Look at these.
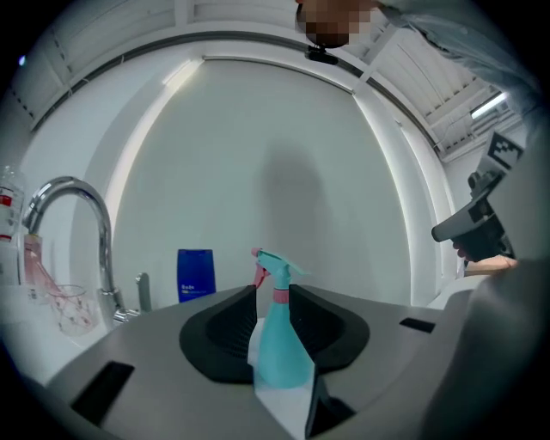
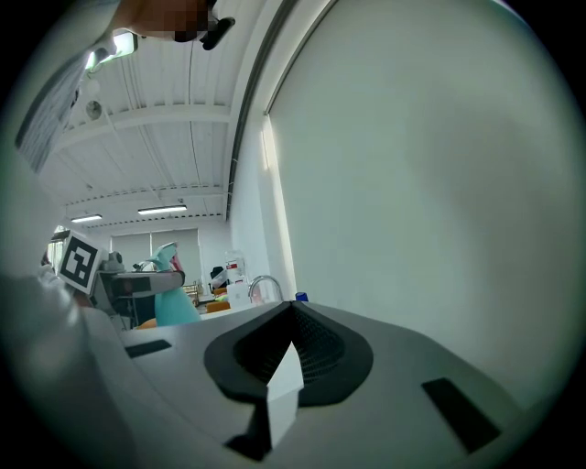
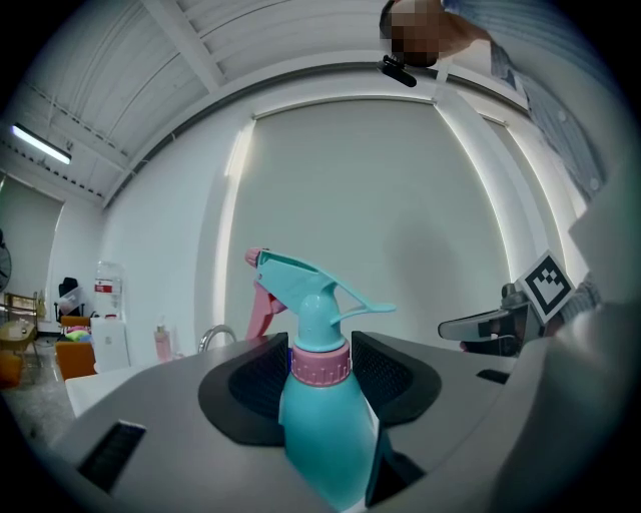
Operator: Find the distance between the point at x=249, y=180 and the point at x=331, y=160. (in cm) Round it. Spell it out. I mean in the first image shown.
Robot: Forty-two centimetres.
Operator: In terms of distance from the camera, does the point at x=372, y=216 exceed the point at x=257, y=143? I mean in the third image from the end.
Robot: Yes.
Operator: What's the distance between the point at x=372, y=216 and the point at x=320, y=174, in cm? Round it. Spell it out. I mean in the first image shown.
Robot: Thirty-five centimetres.
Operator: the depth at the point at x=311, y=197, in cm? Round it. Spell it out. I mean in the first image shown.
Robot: Forty-nine centimetres.
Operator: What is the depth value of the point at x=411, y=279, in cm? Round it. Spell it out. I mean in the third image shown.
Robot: Fifty-seven centimetres.
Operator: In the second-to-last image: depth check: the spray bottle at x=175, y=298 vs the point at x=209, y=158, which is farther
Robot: The point at x=209, y=158.
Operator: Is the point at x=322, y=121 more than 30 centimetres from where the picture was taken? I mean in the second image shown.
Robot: Yes.
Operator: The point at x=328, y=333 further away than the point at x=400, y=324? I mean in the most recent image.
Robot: No.
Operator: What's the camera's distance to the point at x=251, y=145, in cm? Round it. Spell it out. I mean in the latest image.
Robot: Ninety centimetres.
